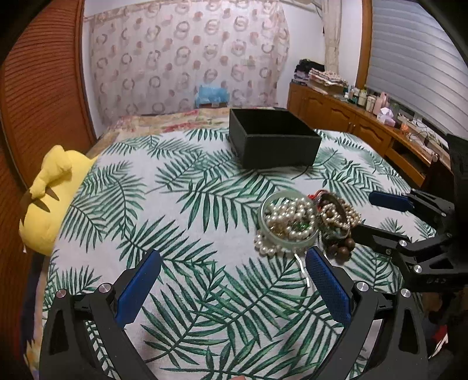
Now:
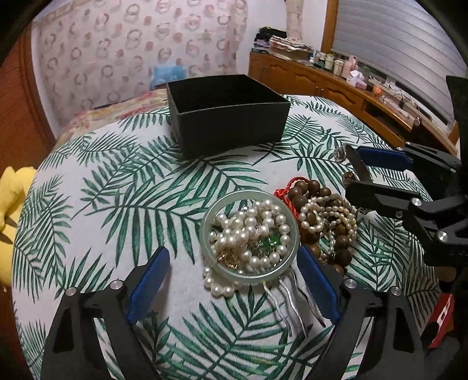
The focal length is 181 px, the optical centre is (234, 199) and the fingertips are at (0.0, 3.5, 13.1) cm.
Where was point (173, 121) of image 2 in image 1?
[234, 139]
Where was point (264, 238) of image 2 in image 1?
[298, 222]
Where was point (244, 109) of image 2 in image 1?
[289, 139]
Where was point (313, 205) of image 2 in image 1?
[331, 206]
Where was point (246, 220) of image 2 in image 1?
[288, 208]
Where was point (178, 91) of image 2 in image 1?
[245, 117]
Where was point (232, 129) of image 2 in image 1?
[280, 152]
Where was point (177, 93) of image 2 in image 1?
[244, 119]
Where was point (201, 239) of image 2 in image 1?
[259, 216]
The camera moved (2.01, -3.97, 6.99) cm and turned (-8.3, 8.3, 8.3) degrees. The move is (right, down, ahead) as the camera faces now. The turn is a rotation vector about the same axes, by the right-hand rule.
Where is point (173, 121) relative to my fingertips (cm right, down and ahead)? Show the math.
Same point in image 1: (234, 139)
Lens distortion: too large to triangulate
Depth ≈ 19.2 cm
Right of the camera ≈ -7.2 cm
Down from the camera ≈ -9.2 cm
Offset = (right, down, depth) − fingertips = (-7.2, -9.2, 19.2) − (0.0, 3.5, 13.1) = (-7.2, -12.7, 6.1) cm
Would closing now pinch that exact spot? no
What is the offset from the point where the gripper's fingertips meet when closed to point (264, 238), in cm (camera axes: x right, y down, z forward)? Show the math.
Same point in image 1: (298, 222)
Lens distortion: small
With the camera's turn undone = (298, 222) rotated by (8.3, -8.3, -8.3) degrees = (270, 188)
Shift in y = 188 − 238 = -50 px
Pixels from centre = 188 − 199 = -11 px
Depth = (focal length × move down − pixels from centre × move ahead) ÷ shift = (181 × (-3.97) − (-11) × 6.99) ÷ (-50) = (-718.57 − (-76.89)) ÷ (-50) = -641.68 ÷ (-50) = 12.8 cm
Right of the camera ≈ 2.2 cm
Down from the camera ≈ 2.9 cm
Offset = (right, down, depth) − fingertips = (2.2, 2.9, 12.8) − (0.0, 3.5, 13.1) = (2.2, -0.6, -0.3) cm
Would closing now pinch that exact spot? maybe
